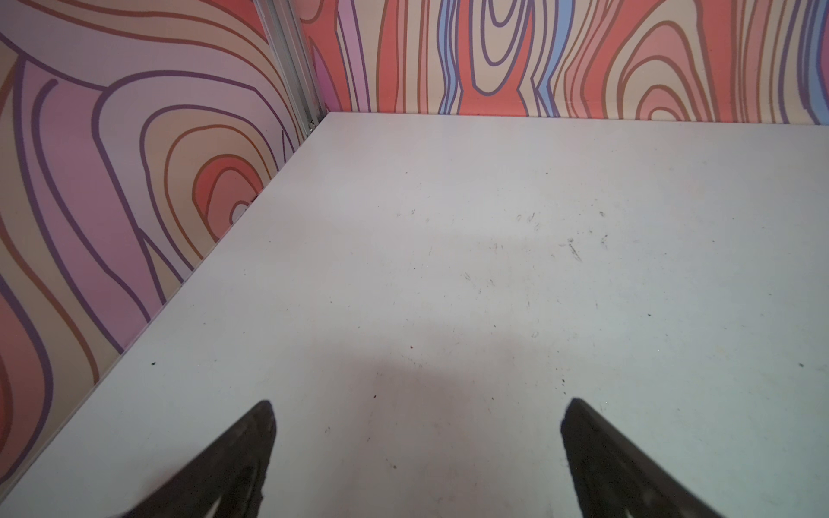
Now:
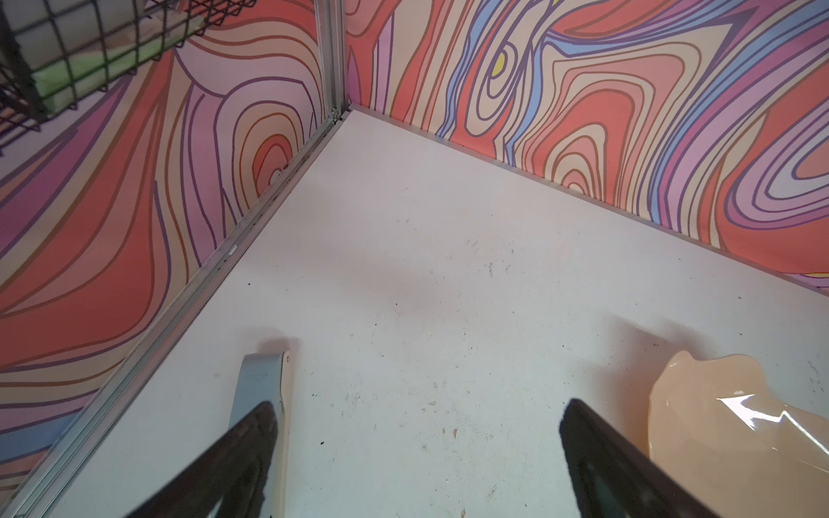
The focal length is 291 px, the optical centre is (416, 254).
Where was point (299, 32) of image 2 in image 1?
[231, 20]
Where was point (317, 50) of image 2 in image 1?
[269, 51]
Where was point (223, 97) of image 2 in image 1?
[103, 90]
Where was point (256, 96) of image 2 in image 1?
[176, 97]
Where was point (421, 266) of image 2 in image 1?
[447, 272]
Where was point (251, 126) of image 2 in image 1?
[175, 138]
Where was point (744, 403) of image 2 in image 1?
out of view
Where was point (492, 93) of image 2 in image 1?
[500, 19]
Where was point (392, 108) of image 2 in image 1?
[378, 101]
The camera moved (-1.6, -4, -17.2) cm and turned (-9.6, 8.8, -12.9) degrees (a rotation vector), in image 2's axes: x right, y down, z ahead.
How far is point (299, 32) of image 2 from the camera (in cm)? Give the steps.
Same point in image 1: (231, 20)
Lens distortion: small, but non-square pixels can throw off triangulation
Estimated depth ≈ 41.7 cm
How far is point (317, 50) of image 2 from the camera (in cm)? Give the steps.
Same point in image 1: (269, 51)
Lens distortion: small, but non-square pixels can throw off triangulation
Estimated depth ≈ 48.0 cm
